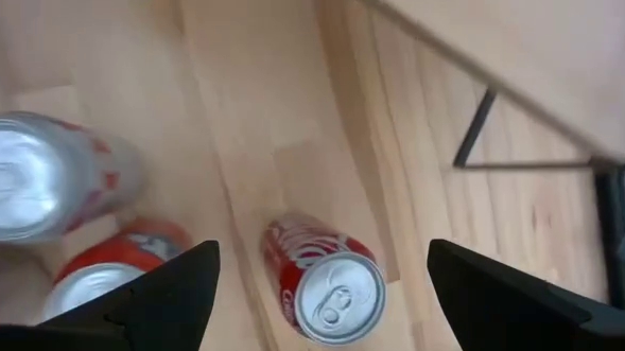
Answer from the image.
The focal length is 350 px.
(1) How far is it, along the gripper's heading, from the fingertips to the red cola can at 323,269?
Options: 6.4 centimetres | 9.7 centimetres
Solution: 6.4 centimetres
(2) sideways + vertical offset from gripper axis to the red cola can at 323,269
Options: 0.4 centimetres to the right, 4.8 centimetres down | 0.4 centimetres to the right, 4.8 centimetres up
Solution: 0.4 centimetres to the right, 4.8 centimetres down
